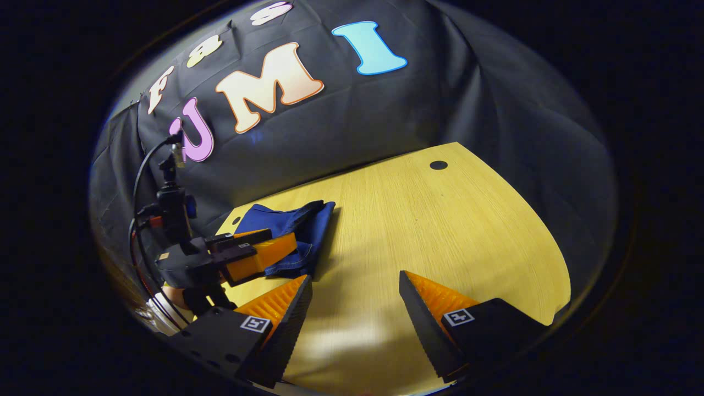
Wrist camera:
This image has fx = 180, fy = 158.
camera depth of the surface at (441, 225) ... 343 millimetres.
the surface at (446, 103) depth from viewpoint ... 487 millimetres.
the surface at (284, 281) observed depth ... 359 millimetres.
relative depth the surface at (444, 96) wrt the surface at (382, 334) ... 258 millimetres.
